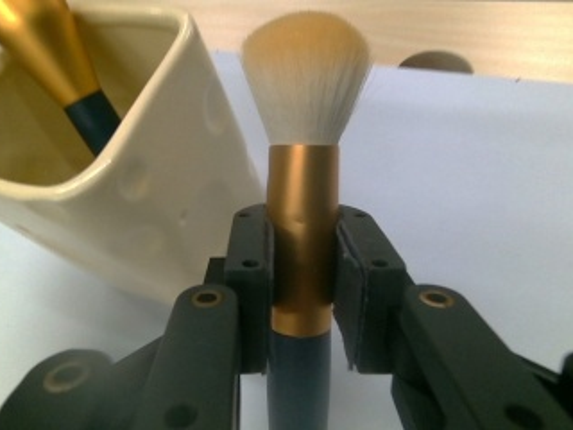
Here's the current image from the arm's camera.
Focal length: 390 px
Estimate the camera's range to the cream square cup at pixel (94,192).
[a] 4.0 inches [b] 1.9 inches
a
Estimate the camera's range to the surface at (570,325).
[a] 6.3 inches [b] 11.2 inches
a
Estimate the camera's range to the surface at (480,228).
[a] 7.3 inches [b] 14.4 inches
a
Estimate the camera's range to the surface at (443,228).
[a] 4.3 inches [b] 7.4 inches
b
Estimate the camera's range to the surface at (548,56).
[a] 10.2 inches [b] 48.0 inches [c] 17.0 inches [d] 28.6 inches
a
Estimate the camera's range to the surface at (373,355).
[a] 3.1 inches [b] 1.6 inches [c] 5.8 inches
a
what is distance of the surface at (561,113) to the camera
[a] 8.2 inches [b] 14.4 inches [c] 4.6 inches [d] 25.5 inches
a
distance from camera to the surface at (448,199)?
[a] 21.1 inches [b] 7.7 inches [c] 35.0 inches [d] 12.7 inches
b
